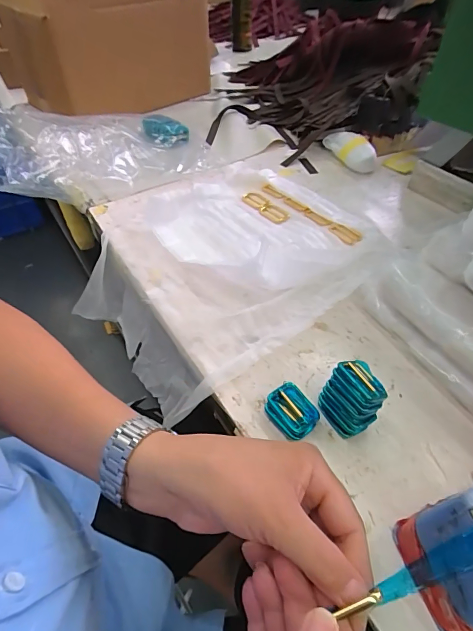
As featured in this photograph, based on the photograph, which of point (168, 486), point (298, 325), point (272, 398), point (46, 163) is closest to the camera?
point (168, 486)

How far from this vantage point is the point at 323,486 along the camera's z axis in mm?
243

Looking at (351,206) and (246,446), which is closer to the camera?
(246,446)

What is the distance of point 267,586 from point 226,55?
1.376 meters

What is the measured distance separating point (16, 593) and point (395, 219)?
606mm

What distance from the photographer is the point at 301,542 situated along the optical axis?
0.686ft

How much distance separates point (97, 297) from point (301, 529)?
0.418 meters

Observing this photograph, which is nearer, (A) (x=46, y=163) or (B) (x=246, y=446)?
(B) (x=246, y=446)

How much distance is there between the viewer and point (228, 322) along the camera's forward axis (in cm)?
40.3

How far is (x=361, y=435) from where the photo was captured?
335 millimetres

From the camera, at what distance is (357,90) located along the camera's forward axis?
76.3 centimetres

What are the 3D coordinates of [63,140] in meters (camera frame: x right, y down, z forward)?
(-0.270, -0.273, 0.580)

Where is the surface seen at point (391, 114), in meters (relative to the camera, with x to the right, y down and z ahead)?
(0.272, -0.352, 0.651)

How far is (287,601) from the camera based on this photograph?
22.0 centimetres

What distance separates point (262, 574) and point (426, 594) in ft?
0.374

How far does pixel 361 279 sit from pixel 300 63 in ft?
2.602

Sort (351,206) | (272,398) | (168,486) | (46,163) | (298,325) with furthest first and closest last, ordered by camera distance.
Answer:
(351,206) → (46,163) → (298,325) → (272,398) → (168,486)

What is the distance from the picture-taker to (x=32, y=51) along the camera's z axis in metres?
0.795

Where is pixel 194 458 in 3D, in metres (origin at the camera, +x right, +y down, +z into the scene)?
(-0.026, 0.088, 0.229)

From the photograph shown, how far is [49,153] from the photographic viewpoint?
557 mm

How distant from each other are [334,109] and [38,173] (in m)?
0.575

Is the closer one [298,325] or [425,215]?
[298,325]

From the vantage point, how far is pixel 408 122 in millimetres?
661
